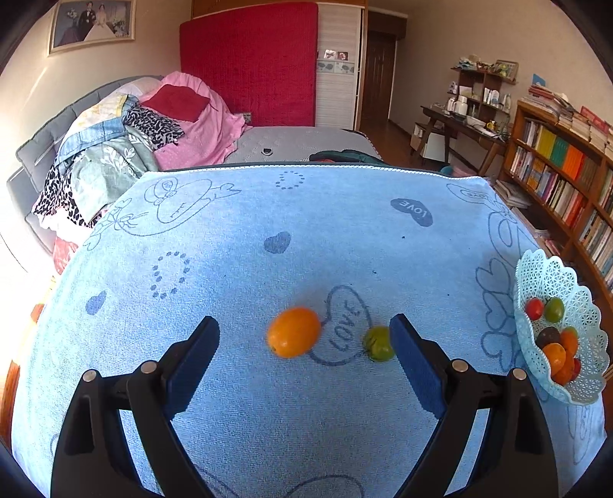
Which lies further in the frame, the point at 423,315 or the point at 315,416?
the point at 423,315

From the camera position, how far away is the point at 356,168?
45.0 centimetres

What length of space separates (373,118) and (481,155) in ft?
11.07

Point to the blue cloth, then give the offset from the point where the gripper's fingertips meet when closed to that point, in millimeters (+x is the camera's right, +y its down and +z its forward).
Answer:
(307, 238), offset (4, -53, 152)

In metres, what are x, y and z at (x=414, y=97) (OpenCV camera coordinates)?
(1.904, -2.684, 3.109)

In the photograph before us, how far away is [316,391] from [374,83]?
566.8 centimetres

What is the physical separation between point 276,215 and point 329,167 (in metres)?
0.20

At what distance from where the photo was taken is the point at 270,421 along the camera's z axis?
0.14m

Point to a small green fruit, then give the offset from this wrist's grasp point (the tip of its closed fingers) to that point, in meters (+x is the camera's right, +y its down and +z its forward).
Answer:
(378,344), offset (0.057, 0.035, 0.034)

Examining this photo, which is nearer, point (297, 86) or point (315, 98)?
point (297, 86)

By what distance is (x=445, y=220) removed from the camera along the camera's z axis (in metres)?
0.32

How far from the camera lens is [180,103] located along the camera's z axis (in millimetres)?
1229

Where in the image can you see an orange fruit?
(294, 332)

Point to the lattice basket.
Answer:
(536,276)

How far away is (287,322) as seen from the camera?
17.0cm

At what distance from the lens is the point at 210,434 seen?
4.93 inches

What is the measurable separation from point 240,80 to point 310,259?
300.3 cm

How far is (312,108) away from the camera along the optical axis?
251.5 centimetres

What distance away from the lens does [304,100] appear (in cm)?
244.1

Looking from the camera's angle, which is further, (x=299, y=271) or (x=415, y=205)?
(x=415, y=205)

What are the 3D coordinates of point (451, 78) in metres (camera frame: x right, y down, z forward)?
(1.843, -2.181, 1.890)
